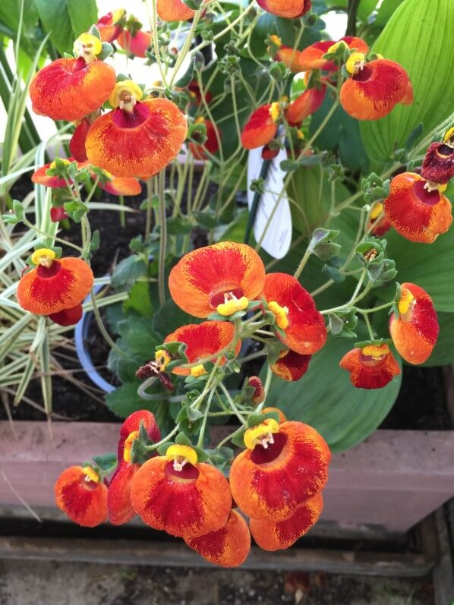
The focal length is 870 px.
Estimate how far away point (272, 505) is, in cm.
28.7
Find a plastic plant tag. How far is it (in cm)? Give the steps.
Location: (270, 205)
Opposite edges: (260, 147), (278, 258)
Span in pixels = sqrt((278 - 260)^2 + (258 - 147)^2) = 112 px
Real span: about 5.7 cm
Distance from the camera = focal length * real span / span in pixels = 870 * 5.7 / 112 = 44.3 cm
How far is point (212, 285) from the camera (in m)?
0.306
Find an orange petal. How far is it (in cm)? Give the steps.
Location: (137, 139)
Opposite edges: (87, 155), (186, 122)
Span in pixels = sqrt((186 - 87)^2 + (155 - 122)^2) = 104 px
Real span: about 3.7 cm
Distance from the camera = focal length * real span / span in pixels = 870 * 3.7 / 104 = 31.0 cm
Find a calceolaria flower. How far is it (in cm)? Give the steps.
Location: (127, 466)
Opposite edges: (113, 524), (142, 410)
Span in pixels = sqrt((142 - 113)^2 + (524 - 410)^2) = 118 px
Real span: about 4.4 cm
Distance from the camera = focal length * real span / span in pixels = 870 * 4.4 / 118 = 32.4 cm
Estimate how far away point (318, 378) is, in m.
0.475
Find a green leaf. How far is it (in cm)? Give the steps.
Location: (333, 399)
Opposite edges: (272, 379), (385, 416)
Span in pixels = sqrt((385 - 272)^2 + (416 - 379)^2) = 119 px
Real span: about 6.4 cm
Distance from the camera = focal length * real span / span in pixels = 870 * 6.4 / 119 = 46.8 cm
